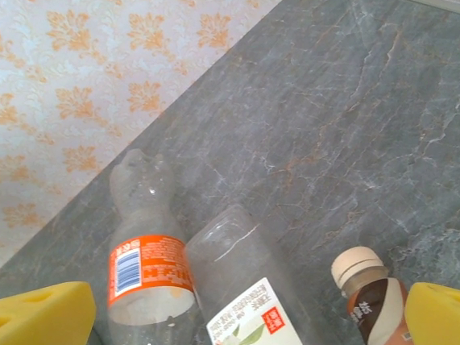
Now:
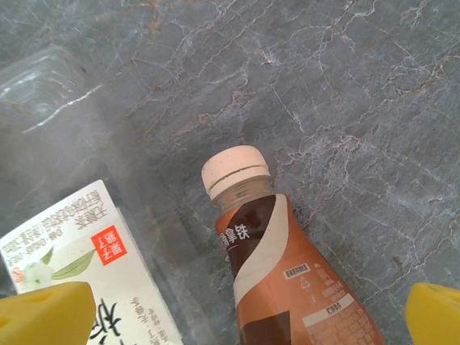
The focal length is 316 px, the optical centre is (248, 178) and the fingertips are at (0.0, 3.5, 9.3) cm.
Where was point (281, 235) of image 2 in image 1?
[397, 308]
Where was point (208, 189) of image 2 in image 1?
[337, 281]
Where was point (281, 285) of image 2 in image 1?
out of view
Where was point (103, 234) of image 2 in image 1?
[269, 313]
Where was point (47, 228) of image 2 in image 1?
[235, 311]
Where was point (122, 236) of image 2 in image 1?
[281, 313]
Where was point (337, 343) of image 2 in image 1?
out of view
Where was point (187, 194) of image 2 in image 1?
[324, 293]
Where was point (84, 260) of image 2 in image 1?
[258, 332]
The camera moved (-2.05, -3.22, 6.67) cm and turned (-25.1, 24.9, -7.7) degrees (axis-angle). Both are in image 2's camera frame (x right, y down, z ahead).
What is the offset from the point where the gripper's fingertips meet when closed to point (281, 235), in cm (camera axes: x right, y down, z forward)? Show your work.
Same point in image 1: (397, 308)
Lens distortion: small
With the camera's turn undone = (397, 308) rotated by (25.1, -24.9, 7.7) degrees = (236, 164)
Parallax in y = 164 − 235 = -71 px
Pixels from centre = 164 − 178 = -14 px
Depth = (focal length × move down − pixels from centre × move ahead) ÷ parallax = (316 × (-3.22) − (-14) × 6.67) ÷ (-71) = (-1017.52 − (-93.38)) ÷ (-71) = -924.14 ÷ (-71) = 13.0 cm
Right of the camera = (x − centre x) × depth ÷ focal length = (281 − 248) × 13.0 ÷ 316 = 1.4 cm
Down from the camera = (y − centre y) × depth ÷ focal length = (235 − 178) × 13.0 ÷ 316 = 2.3 cm
From the fingertips = (right, down, depth) − fingertips = (1.4, 2.3, 13.0) − (0.0, 3.5, 9.3) = (1.4, -1.2, 3.7) cm
If I closed now, would that point be between the fingertips? no
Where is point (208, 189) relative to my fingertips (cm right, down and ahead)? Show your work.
Same point in image 1: (337, 281)
Lens distortion: small
With the camera's turn undone = (337, 281) rotated by (25.1, -24.9, 7.7) degrees = (190, 138)
Parallax in y = 138 − 189 = -51 px
Pixels from centre = 138 − 178 = -40 px
Depth = (focal length × move down − pixels from centre × move ahead) ÷ parallax = (316 × (-3.22) − (-40) × 6.67) ÷ (-51) = (-1017.52 − (-266.8)) ÷ (-51) = -750.72 ÷ (-51) = 14.7 cm
Right of the camera = (x − centre x) × depth ÷ focal length = (208 − 248) × 14.7 ÷ 316 = -1.9 cm
Down from the camera = (y − centre y) × depth ÷ focal length = (189 − 178) × 14.7 ÷ 316 = 0.5 cm
From the fingertips = (right, down, depth) − fingertips = (-1.9, 0.5, 14.7) − (0.0, 3.5, 9.3) = (-1.9, -3.0, 5.4) cm
If I closed now, would that point be between the fingertips? no
